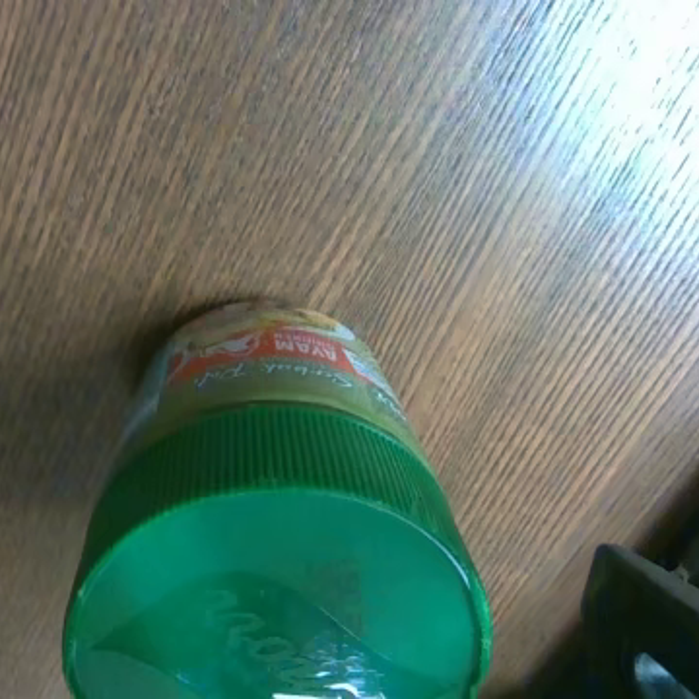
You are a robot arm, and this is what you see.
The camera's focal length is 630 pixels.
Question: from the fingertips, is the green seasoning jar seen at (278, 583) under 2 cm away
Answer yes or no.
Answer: yes

